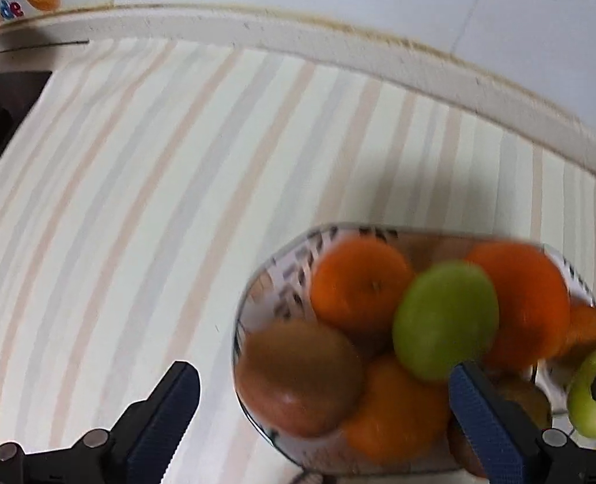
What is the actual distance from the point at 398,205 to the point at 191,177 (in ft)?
0.529

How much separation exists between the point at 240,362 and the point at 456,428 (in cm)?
12.4

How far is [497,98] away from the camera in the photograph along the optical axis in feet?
0.877

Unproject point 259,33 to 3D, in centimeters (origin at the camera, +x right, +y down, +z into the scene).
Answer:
(-4.0, -20.1, 29.7)

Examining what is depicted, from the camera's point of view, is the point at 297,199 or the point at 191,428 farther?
the point at 297,199

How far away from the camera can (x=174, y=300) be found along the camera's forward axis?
0.236 metres

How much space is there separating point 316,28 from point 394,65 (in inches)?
3.07

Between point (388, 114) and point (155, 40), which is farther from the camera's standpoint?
point (155, 40)

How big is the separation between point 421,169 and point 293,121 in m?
0.113

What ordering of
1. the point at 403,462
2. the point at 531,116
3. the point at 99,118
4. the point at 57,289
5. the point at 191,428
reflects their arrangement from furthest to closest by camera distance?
the point at 99,118, the point at 531,116, the point at 57,289, the point at 191,428, the point at 403,462

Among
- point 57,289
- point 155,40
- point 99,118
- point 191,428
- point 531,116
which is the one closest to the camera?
point 191,428

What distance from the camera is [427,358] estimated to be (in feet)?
0.480

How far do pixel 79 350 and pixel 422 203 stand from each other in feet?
0.942

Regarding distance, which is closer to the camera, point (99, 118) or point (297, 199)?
point (297, 199)

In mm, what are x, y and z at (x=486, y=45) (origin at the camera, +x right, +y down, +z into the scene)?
(154, -170, 233)

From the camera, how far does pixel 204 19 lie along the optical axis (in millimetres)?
294

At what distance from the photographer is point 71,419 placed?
0.203 m

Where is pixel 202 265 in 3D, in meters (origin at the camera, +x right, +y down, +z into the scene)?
(-0.068, 0.016, 0.244)

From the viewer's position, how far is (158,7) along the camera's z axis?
296 mm

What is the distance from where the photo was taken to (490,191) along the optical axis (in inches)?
10.44

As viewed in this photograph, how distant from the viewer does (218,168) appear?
0.271 meters

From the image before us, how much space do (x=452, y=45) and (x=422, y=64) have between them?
3.3 cm

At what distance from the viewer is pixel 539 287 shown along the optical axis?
15.9cm
